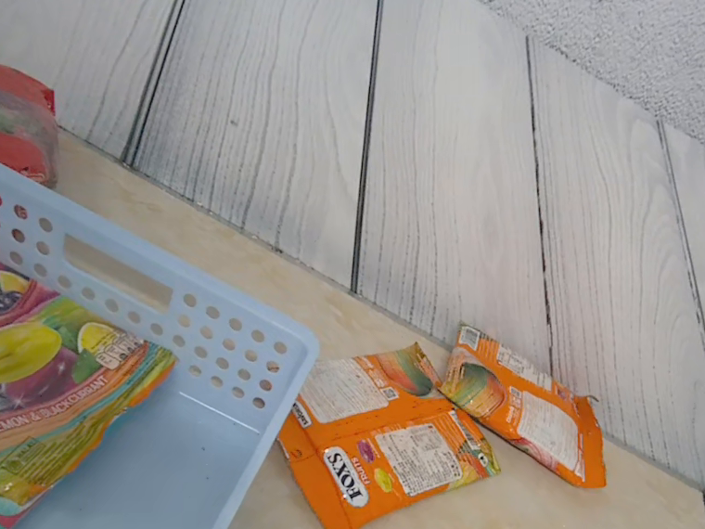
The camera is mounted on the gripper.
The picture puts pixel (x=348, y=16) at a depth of 54.7 centimeters.
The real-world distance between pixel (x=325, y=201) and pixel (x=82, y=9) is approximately 24.6 centimeters.
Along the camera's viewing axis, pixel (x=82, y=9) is 61.2 centimeters out.
